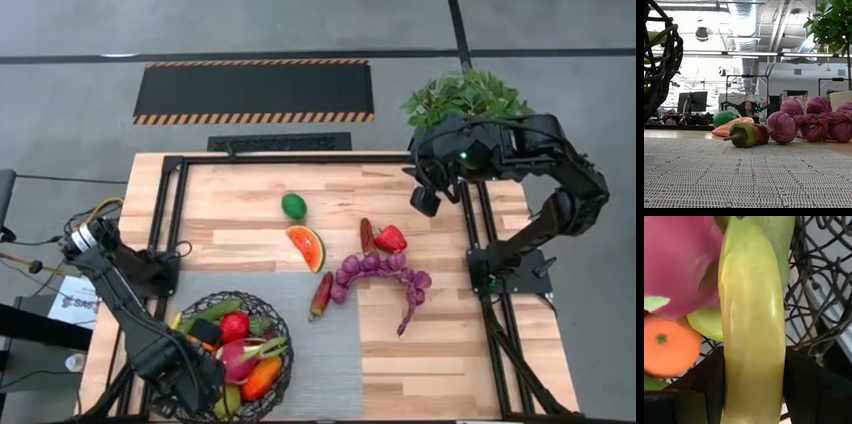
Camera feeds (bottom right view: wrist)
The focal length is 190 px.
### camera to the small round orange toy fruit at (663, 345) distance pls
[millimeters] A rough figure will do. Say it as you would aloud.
One hundred eighty-six millimetres.

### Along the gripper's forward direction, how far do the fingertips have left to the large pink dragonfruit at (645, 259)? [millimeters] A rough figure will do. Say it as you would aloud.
Twelve millimetres.

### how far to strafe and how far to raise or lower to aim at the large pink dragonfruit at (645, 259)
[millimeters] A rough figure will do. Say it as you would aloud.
Left by fifty-nine millimetres / up by fifty-three millimetres.

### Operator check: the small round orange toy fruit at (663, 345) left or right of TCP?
Left.

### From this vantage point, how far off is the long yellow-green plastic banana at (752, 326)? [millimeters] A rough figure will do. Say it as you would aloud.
Eighty-three millimetres.

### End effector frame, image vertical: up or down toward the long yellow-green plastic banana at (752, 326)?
Up.

